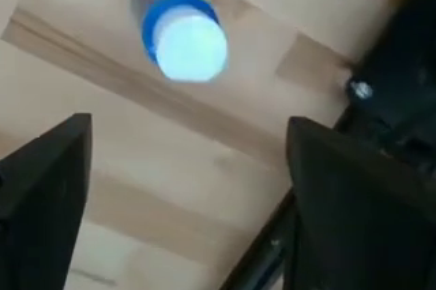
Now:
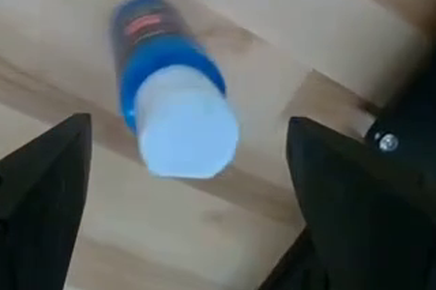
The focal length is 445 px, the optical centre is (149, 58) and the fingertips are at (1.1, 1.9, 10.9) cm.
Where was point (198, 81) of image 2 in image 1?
[199, 15]
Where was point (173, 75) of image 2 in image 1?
[179, 11]
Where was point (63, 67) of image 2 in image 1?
[95, 31]
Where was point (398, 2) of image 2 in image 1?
out of view
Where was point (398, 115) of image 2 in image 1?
[370, 66]
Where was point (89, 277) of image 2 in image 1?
[111, 214]
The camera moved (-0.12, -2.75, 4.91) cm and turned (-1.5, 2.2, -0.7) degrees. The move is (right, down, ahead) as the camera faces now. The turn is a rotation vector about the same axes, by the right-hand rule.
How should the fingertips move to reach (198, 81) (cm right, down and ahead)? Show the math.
Same point in image 1: (199, 15)
Lens distortion: small
With the camera's turn undone = (199, 15) rotated by (1.5, -2.2, 0.7) degrees = (182, 4)
Shift in y = 4 - 81 = -77 px
Pixels from centre = 4 - 58 = -54 px
Depth = (focal length * move down - pixels from centre * move ahead) / shift = (445 * (-2.75) - (-54) * 4.91) / (-77) = (-1223.75 - (-265.14)) / (-77) = -958.61 / (-77) = 12.4 cm
Right of the camera = (x - centre x) * depth / focal length = (198 - 149) * 12.4 / 445 = 1.4 cm
Down from the camera = (y - centre y) * depth / focal length = (81 - 58) * 12.4 / 445 = 0.6 cm
From the fingertips = (right, down, depth) - fingertips = (1.4, 0.6, 12.4) - (1.1, 1.9, 10.9) = (0.3, -1.3, 1.5) cm
Would closing now pinch that exact spot? no
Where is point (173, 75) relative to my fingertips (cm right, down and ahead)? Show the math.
Same point in image 1: (179, 11)
Lens distortion: small
With the camera's turn undone = (179, 11) rotated by (1.5, -2.2, 0.7) degrees = (163, 0)
Shift in y = 0 - 75 = -75 px
Pixels from centre = 0 - 58 = -58 px
Depth = (focal length * move down - pixels from centre * move ahead) / shift = (445 * (-2.75) - (-58) * 4.91) / (-75) = (-1223.75 - (-284.78)) / (-75) = -938.97 / (-75) = 12.5 cm
Right of the camera = (x - centre x) * depth / focal length = (173 - 149) * 12.5 / 445 = 0.7 cm
Down from the camera = (y - centre y) * depth / focal length = (75 - 58) * 12.5 / 445 = 0.5 cm
From the fingertips = (right, down, depth) - fingertips = (0.7, 0.5, 12.5) - (1.1, 1.9, 10.9) = (-0.4, -1.4, 1.6) cm
Would closing now pinch that exact spot? no
